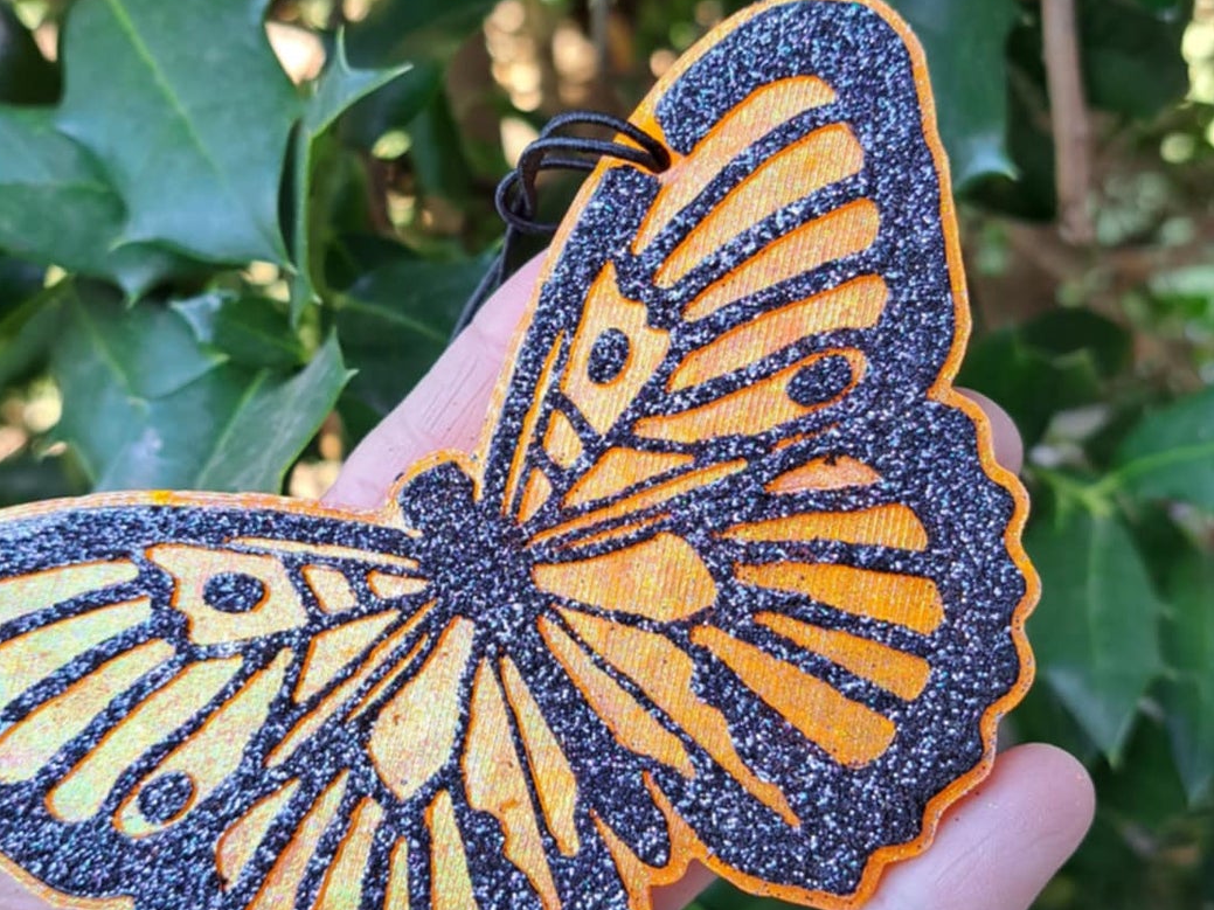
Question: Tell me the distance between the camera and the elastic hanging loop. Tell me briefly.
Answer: Somewhere near 199 millimeters.

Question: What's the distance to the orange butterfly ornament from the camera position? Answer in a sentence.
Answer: It's roughly 185 millimeters from the lens.

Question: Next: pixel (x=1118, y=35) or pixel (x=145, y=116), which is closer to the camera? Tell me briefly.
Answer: Should be pixel (x=145, y=116).

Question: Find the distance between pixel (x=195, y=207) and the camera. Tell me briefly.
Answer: 180 millimeters or so.

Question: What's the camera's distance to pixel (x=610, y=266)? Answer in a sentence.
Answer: It's 181 millimeters away.

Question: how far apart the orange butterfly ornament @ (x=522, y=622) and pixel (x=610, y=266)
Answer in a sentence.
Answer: The distance is about 32 millimeters.

